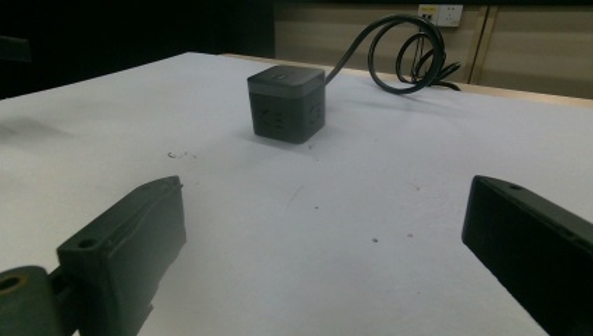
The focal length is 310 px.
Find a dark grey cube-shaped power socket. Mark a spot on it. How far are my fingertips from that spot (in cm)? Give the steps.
Where the fingertips would meet: at (320, 185), depth: about 11.2 cm
Dark grey cube-shaped power socket: at (287, 87), depth: about 26.2 cm
Ahead = object depth - fingertip depth = 26.2 - 11.2 = 15.0 cm
Right of the fingertips: about -1.6 cm
Down from the fingertips: about -7.6 cm
Straight-line distance = sqrt(ahead^2 + right^2 + down^2) = sqrt(15.0^2 + (-1.6)^2 + (-7.6)^2) = 16.9 cm
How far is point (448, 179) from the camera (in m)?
0.23
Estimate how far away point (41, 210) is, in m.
0.22
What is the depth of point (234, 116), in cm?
35.1
